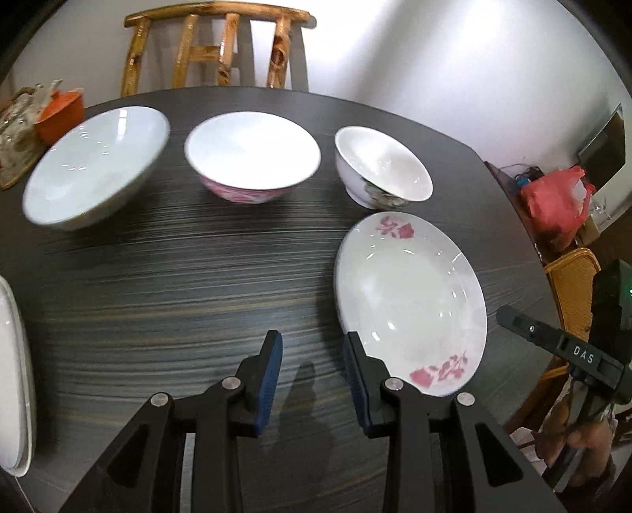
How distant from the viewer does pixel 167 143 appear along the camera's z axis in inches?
8.43

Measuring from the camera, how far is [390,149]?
0.804 ft

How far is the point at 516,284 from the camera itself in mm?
298

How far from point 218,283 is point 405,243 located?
17.7 centimetres

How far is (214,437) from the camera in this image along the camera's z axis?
2.04 inches

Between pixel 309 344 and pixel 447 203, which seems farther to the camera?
pixel 447 203

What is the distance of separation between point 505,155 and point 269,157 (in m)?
1.085

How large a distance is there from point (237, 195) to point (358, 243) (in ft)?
0.327

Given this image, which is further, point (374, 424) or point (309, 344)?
point (309, 344)

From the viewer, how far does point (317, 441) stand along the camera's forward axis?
0.454ft

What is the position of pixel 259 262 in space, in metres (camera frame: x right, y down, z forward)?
(-0.041, -0.008, 0.186)

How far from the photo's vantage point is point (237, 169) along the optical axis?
20.7 cm

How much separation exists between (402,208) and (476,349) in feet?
0.588

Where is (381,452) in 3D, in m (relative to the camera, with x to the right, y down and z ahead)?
(0.054, 0.139, 0.144)

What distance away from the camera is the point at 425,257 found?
0.231m

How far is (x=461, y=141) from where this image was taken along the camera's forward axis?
2.185ft

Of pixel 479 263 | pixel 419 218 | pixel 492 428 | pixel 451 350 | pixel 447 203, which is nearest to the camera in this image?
pixel 492 428
